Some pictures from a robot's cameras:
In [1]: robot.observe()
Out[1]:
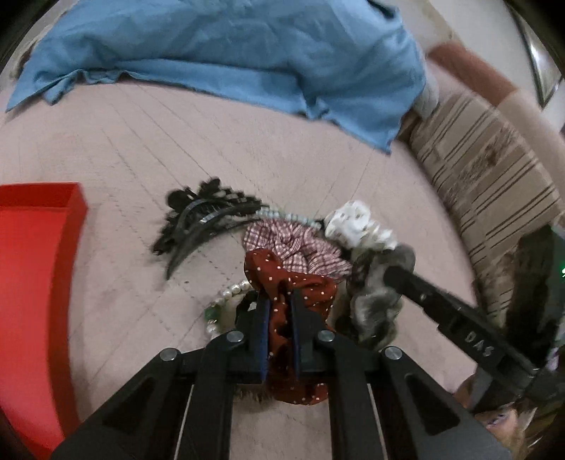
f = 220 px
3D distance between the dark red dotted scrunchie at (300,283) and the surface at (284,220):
95mm
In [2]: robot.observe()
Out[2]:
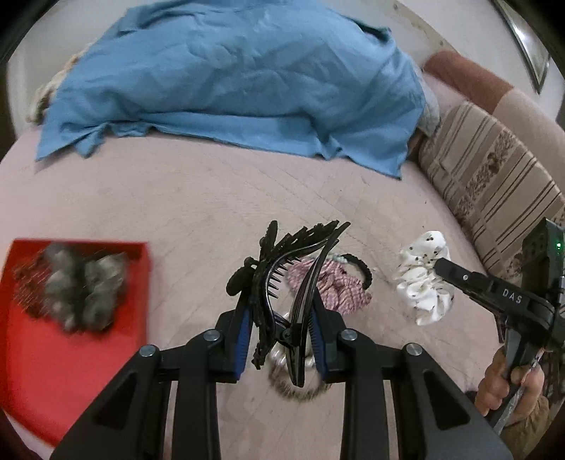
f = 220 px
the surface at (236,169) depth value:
348mm
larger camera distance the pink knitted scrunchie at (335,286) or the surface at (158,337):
The pink knitted scrunchie at (335,286)
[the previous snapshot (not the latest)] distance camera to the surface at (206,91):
299mm
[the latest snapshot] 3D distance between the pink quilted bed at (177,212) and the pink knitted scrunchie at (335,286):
220mm
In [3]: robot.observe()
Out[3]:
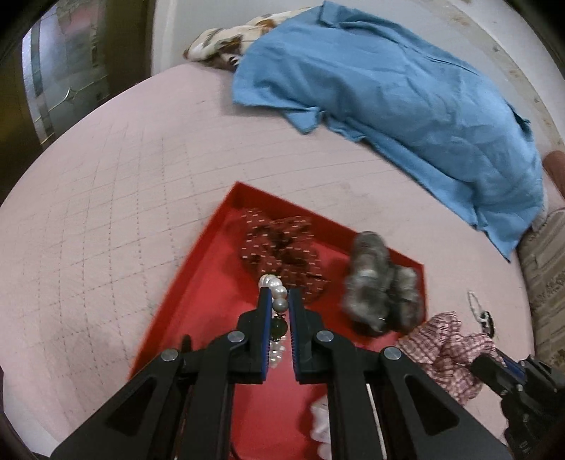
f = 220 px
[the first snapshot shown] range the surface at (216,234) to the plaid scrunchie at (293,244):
70mm
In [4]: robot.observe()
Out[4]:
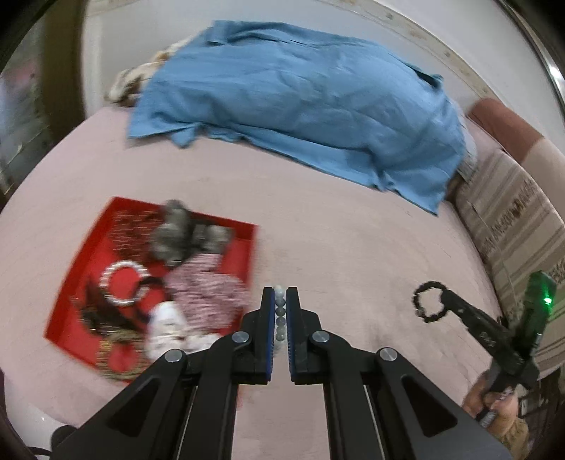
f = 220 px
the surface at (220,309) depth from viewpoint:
200mm
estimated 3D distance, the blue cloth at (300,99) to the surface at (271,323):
509mm
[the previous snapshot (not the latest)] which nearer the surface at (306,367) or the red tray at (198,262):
The surface at (306,367)
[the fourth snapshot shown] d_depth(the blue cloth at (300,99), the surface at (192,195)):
92mm
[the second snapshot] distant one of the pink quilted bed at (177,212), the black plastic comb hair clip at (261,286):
The pink quilted bed
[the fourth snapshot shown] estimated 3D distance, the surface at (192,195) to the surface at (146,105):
349mm
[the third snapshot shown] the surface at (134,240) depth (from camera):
178mm
